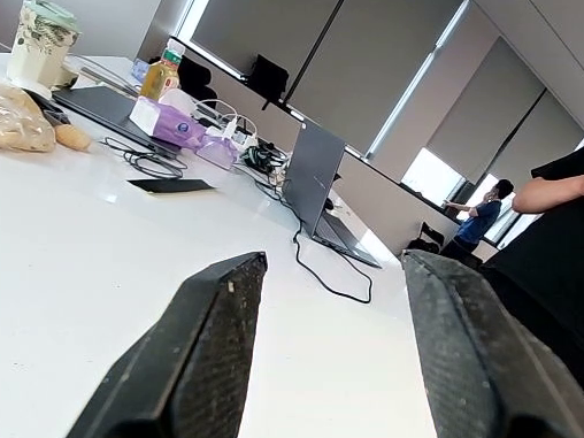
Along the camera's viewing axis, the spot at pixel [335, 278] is 66.2 cm out.
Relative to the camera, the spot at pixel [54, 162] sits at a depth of 48.8 cm.
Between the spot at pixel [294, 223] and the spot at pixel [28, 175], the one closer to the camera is the spot at pixel [28, 175].
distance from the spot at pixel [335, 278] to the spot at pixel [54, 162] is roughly 46.5 cm
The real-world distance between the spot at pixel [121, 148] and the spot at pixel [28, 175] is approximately 22.4 cm.
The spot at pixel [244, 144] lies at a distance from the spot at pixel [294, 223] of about 44.6 cm.
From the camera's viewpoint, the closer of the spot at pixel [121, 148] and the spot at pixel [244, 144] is the spot at pixel [121, 148].
